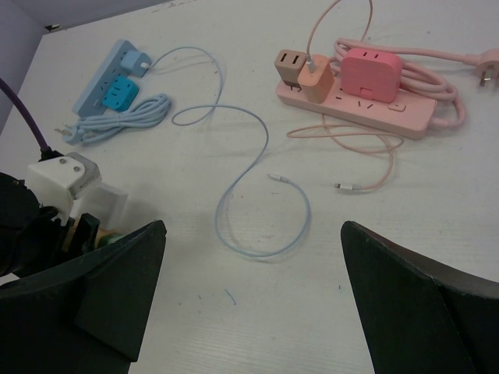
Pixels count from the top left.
Prompt: One person says the white plug at (107, 204) is left of the pink power strip at (390, 113) in the camera view; another says right. Which word did the correct person use: right or left?
Response: Left.

Prompt: If the photo were read like a map with north at the top, which of the white plug at (107, 204) or the pink power strip at (390, 113) would be further south?
Response: The white plug.

Prompt: Which way, right or left in the camera's view, would the white plug at (107, 204) move if kicked on the side turned toward the pink power strip at (390, 113)?
Response: Left.

Prompt: Using screen coordinates where y increases downward, is the dy needed to move a cursor from the pink power strip at (390, 113) to the white plug at (107, 204) positive or negative?
Response: Positive.

